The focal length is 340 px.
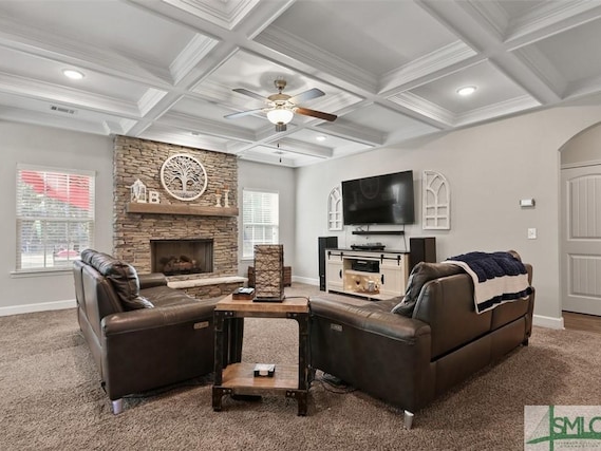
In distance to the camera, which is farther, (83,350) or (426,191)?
(426,191)

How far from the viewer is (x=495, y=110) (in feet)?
14.1

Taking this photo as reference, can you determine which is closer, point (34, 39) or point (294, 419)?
point (294, 419)

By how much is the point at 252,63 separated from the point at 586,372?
151 inches

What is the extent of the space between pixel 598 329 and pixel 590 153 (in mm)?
2321

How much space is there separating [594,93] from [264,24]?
11.8 feet

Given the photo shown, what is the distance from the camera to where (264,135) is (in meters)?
5.27

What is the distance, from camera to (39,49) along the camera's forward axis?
2.70 meters

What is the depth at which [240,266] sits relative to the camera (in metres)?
6.76

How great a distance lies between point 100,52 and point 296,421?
132 inches

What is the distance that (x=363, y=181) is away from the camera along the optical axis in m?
5.88

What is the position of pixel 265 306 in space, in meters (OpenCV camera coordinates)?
(-0.21, 0.50, 2.06)

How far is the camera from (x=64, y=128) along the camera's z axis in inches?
187

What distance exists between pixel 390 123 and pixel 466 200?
5.10ft

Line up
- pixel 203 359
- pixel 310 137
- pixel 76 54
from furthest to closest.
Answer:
pixel 310 137, pixel 76 54, pixel 203 359

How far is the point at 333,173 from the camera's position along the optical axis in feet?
21.9

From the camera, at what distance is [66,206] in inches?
189

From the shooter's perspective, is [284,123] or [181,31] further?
[284,123]

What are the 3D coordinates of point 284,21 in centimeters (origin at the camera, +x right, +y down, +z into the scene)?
(-12, -157, 259)

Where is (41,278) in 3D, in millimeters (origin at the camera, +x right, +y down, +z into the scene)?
(-3587, 731, 4601)

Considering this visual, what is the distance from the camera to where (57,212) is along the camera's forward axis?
4.73 m

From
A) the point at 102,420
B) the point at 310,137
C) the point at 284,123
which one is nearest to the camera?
the point at 102,420

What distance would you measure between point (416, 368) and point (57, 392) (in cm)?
239
